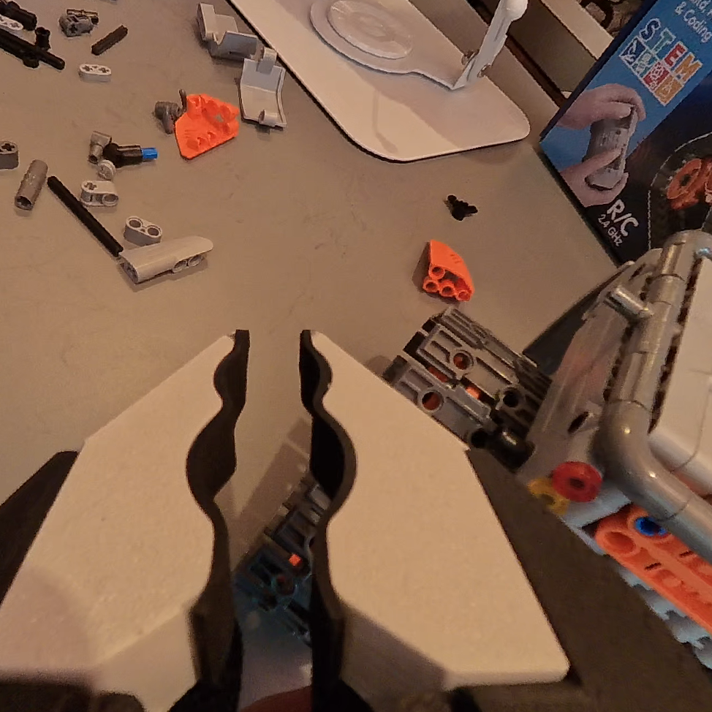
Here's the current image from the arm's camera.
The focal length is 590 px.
[request] how far away is the spot at pixel column 226, row 66 from the camera in this shot
Give it in inches.
[reply] ~14 inches
[request] which of the spot at pixel column 463, row 127 and the spot at pixel column 278, row 142 does the camera see from farther away
[reply] The spot at pixel column 463, row 127
[request] What's the distance to the spot at pixel column 590, row 47 from the camera position in inches?
[reply] ~24 inches
[request] which is nearer, the spot at pixel column 99, row 68 or the spot at pixel column 63, row 487
[reply] The spot at pixel column 63, row 487
[request] Estimate the camera's range to the spot at pixel column 438, row 525. Give it in inches.
[reply] ~3 inches
